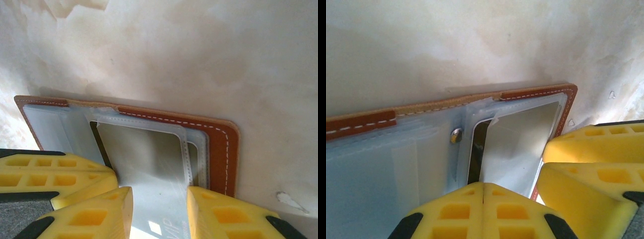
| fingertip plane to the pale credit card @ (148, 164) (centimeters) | 1 |
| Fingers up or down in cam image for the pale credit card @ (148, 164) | up |
